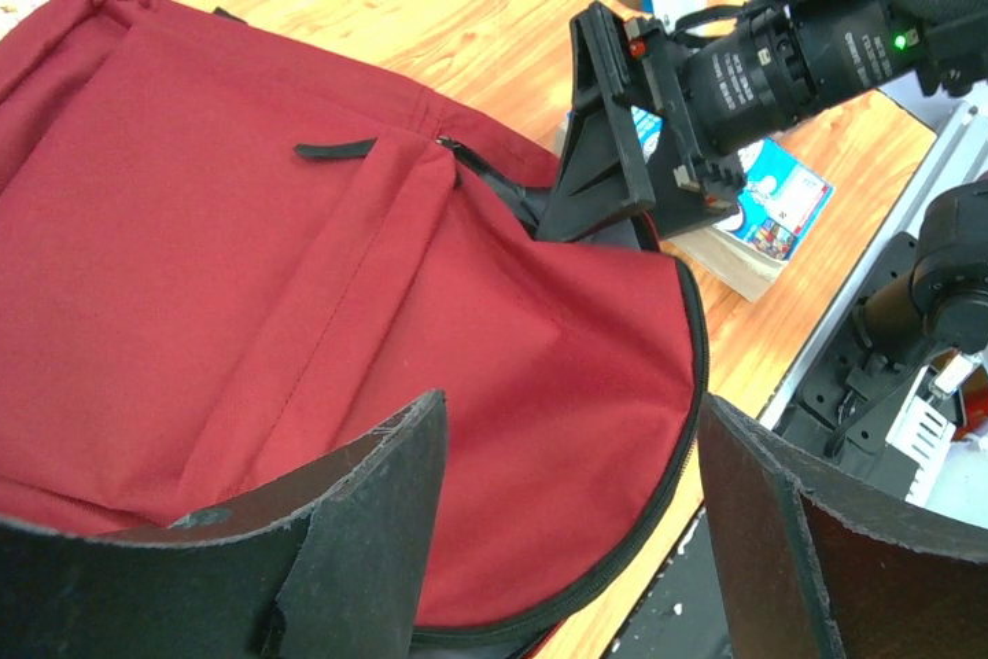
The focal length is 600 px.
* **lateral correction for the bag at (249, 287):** left
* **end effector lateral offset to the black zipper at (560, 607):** left by 0.6 centimetres
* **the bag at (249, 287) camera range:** 29.3 centimetres
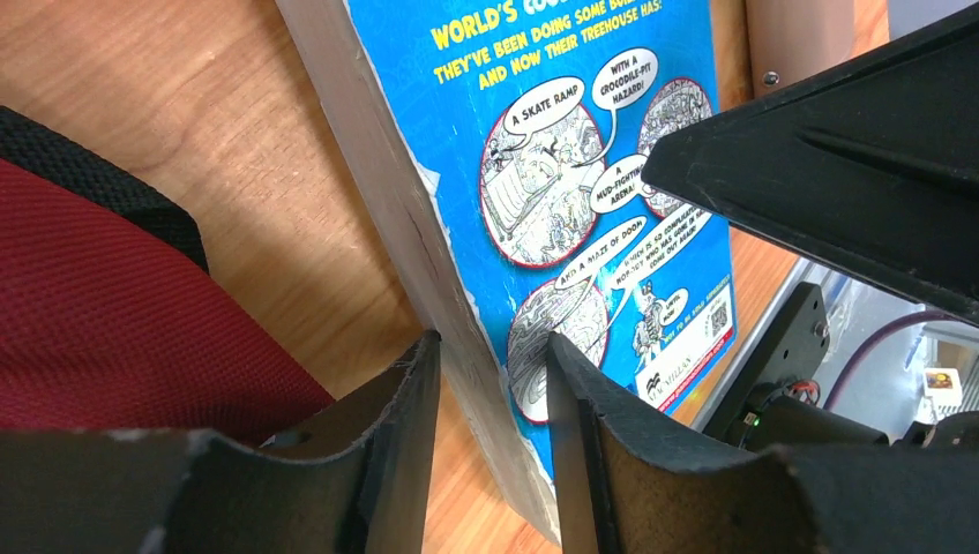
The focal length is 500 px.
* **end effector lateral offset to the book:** right by 0.3 centimetres
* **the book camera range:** 11.5 centimetres
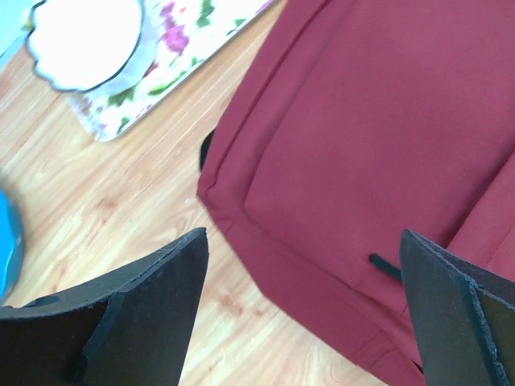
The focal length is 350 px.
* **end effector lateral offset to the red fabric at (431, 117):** right by 8.7 centimetres
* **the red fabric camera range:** 23.9 centimetres
